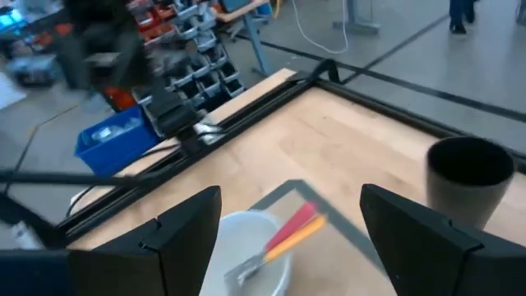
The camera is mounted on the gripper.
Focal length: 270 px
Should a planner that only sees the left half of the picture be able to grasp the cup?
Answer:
no
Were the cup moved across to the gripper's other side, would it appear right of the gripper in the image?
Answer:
no
